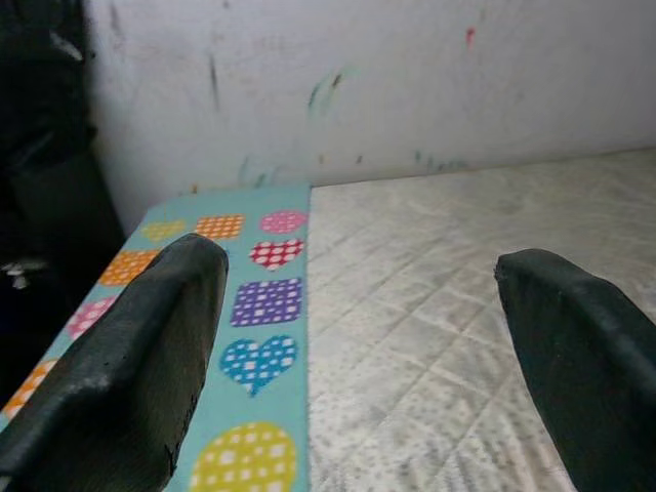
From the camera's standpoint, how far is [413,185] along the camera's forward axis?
48.32 inches

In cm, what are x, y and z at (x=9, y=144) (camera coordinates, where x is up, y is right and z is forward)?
(20.2, -66.5, 85.6)

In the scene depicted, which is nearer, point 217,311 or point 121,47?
point 217,311

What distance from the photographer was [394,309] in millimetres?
756

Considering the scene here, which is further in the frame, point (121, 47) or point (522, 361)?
point (121, 47)

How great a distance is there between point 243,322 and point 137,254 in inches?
15.67

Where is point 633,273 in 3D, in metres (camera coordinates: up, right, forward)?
(-0.060, 0.570, 0.778)

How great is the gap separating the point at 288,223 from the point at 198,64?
51.5cm

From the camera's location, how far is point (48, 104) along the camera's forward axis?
897 mm

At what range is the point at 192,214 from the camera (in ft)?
3.802

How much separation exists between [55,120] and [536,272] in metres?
1.086

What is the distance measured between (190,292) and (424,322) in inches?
26.97

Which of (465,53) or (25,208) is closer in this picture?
(25,208)

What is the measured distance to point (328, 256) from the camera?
0.929 metres

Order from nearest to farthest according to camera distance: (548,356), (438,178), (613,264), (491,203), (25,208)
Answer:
(548,356) → (613,264) → (25,208) → (491,203) → (438,178)

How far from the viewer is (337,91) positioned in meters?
1.188

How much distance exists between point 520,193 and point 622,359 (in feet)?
3.799

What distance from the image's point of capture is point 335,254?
934 millimetres

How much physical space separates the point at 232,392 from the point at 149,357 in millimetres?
619

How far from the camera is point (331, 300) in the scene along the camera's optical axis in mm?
796

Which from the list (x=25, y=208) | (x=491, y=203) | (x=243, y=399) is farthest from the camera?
(x=491, y=203)

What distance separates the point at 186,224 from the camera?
1.113 m

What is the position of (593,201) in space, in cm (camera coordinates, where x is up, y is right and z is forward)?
(10.0, 65.7, 103.1)
